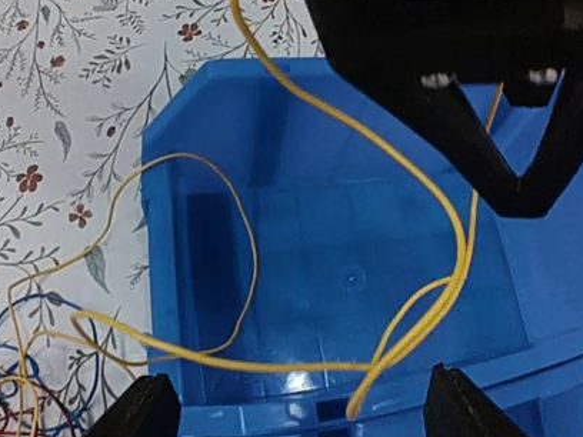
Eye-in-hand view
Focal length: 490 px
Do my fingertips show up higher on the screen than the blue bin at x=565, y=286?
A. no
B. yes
A. no
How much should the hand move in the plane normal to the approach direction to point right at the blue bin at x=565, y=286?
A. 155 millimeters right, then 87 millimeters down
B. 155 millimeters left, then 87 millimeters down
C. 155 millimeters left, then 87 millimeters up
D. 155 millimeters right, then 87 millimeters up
A. 155 millimeters right, then 87 millimeters down
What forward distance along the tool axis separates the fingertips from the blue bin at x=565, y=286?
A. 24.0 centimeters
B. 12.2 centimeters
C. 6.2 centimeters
B. 12.2 centimeters
